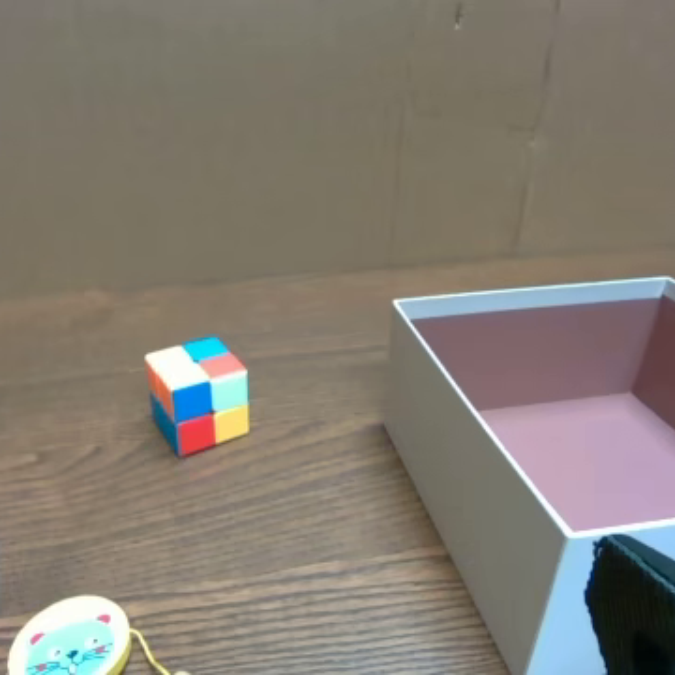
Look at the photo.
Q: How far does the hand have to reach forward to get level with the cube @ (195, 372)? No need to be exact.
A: 10in
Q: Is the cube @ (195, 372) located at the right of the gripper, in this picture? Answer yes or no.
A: no
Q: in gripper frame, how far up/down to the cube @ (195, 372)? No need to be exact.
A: 4in down
